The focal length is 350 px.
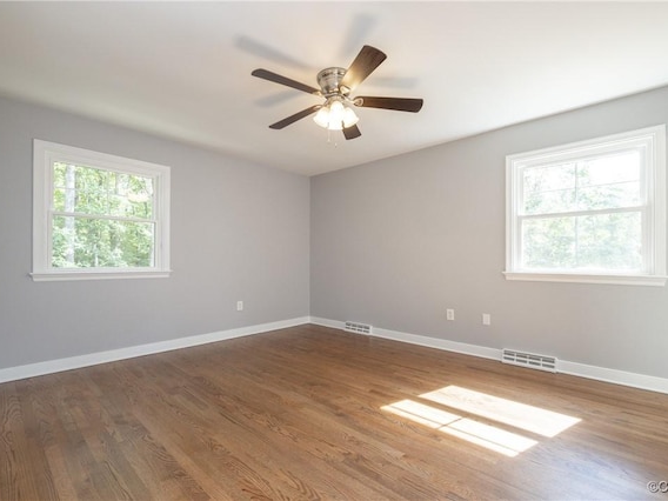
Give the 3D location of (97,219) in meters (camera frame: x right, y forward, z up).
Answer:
(-2.54, 3.79, 0.34)

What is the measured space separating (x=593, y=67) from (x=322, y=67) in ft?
6.64

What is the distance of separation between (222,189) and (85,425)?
3.15m

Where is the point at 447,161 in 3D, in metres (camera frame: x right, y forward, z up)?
(1.40, 4.21, 1.09)

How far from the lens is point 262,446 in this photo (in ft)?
6.90

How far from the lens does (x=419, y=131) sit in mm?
3815

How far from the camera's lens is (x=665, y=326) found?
9.17 ft

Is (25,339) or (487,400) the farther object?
(25,339)

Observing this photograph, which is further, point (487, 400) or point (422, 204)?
point (422, 204)

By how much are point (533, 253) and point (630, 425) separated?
1.76m

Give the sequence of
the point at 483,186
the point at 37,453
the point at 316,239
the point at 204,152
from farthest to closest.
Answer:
the point at 316,239
the point at 204,152
the point at 483,186
the point at 37,453

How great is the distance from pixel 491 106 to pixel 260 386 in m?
3.32

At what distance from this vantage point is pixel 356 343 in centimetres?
453

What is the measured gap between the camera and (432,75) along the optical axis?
2680 millimetres

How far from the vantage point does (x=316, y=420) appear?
95.5 inches

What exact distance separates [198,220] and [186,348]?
161 cm

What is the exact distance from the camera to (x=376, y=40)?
2.27 meters

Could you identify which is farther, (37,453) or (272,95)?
(272,95)

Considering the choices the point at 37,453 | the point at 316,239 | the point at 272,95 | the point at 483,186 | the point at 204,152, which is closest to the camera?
the point at 37,453

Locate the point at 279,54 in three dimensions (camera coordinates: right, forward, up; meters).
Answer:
(-0.38, 2.43, 1.37)

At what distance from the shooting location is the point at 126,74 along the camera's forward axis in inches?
108

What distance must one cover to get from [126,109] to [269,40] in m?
1.95

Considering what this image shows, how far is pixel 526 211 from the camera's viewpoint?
3647mm
